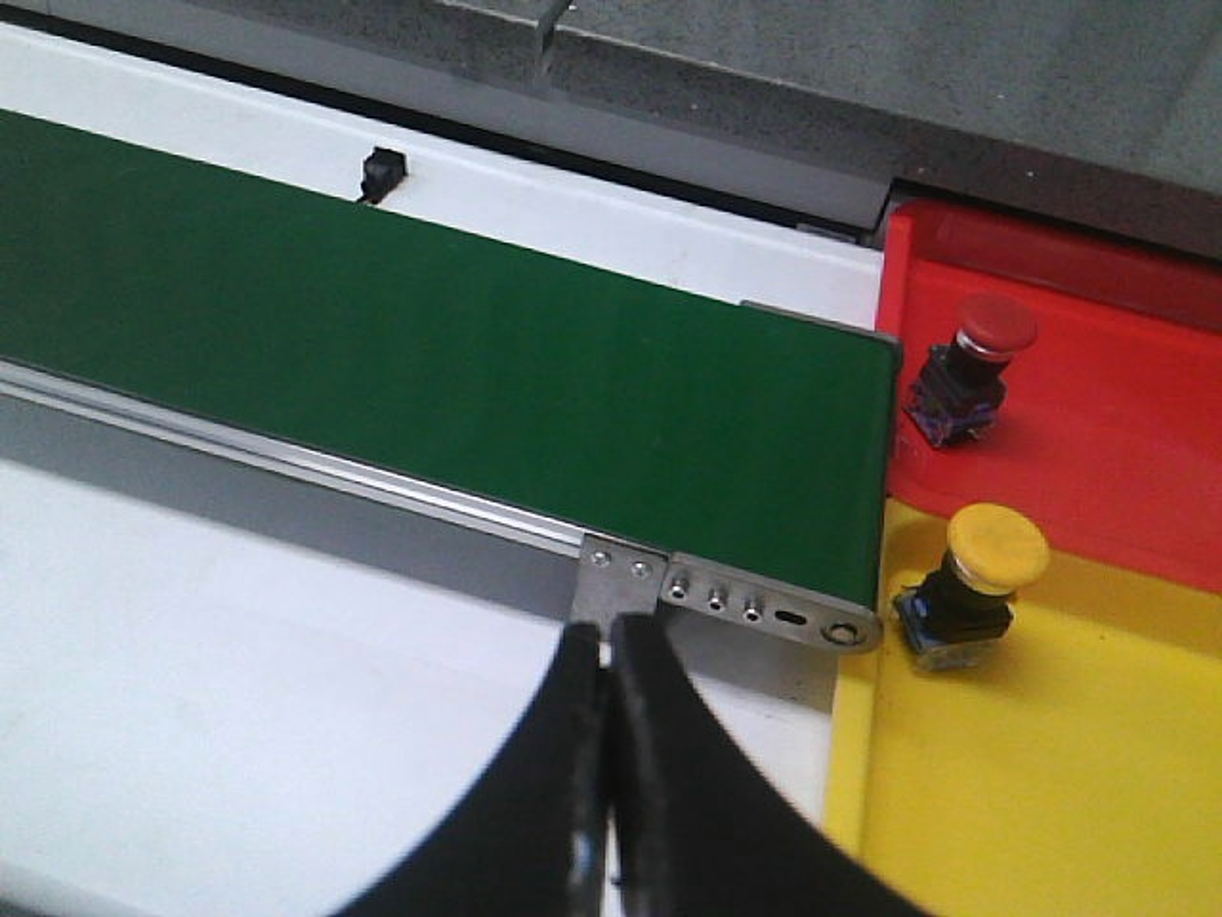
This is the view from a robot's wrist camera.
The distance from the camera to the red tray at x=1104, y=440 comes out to 50 centimeters.
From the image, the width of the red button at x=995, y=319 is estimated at 3 centimeters.
